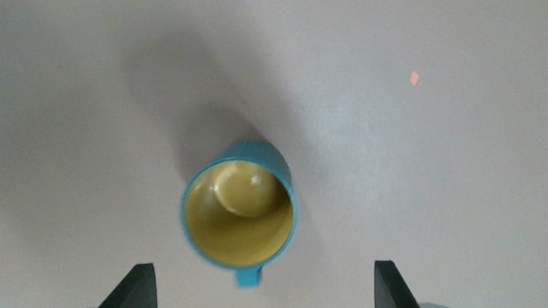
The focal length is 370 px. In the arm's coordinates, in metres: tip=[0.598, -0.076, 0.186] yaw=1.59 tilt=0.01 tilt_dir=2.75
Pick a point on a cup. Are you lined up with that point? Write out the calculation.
Cup: at (239, 207)
Where the gripper would land: (275, 176)
Gap right in the picture ≈ -0.035 m
Gap up in the picture ≈ -0.028 m
Picture right, in the arm's axes = (cos(yaw), sin(yaw)) = (cos(1.59), sin(1.59)) = (-0.019, 1.000)
Picture up, in the arm's axes = (-sin(yaw), cos(yaw)) = (-1.000, -0.019)
Move = gap right · picture right + gap up · picture up = -0.035 · (-0.019, 1.000) + (-0.028) · (-1.000, -0.019) = (0.029, -0.034) m
Target = tip + move = (0.598, -0.076) + (0.029, -0.034) = (0.627, -0.110) m
Length of the move = √(0.029² + (-0.034)²) = 0.045 m
Lined up (within 0.02 m)? 0.045 ≥ 0.02, so no
